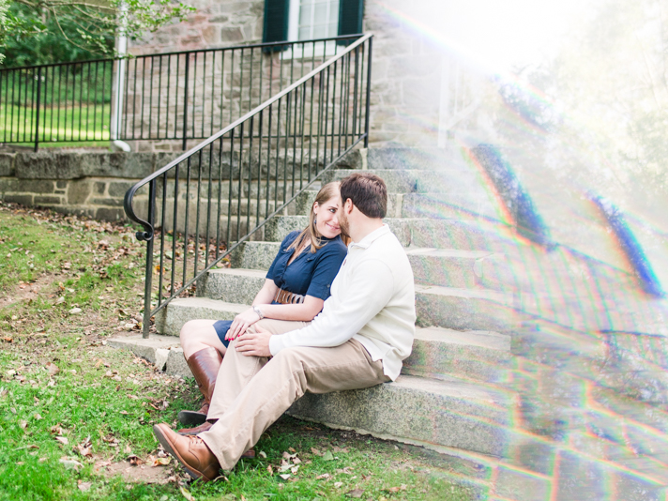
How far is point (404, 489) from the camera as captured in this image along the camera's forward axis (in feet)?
7.07

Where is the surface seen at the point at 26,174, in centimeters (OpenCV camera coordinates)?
(-358, -89, 667)

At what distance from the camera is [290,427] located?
2.73 meters

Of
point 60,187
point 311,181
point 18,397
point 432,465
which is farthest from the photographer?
point 60,187

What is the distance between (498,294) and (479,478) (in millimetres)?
1035

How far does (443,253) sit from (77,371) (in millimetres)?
2199

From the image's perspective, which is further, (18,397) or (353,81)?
(353,81)

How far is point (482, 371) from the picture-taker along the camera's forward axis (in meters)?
2.58

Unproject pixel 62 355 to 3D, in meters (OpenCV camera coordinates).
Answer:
(-1.61, 0.62, 3.38)

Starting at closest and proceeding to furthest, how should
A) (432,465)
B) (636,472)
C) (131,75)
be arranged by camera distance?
(636,472) < (432,465) < (131,75)

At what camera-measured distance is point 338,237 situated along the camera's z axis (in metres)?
2.82

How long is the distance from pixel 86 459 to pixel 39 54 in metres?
17.8

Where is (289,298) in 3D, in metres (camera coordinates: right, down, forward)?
(-0.23, 0.25, 2.90)

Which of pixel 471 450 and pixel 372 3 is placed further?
pixel 372 3

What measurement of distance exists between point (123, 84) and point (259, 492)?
7.72 meters

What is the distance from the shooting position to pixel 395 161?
482 cm

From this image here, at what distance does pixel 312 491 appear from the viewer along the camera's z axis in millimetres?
2135

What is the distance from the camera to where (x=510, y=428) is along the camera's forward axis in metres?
2.20

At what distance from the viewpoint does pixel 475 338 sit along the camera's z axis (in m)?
2.76

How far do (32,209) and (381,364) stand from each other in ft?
18.2

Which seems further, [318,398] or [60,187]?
[60,187]

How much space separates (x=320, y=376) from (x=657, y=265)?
149cm

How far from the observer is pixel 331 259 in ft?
8.94
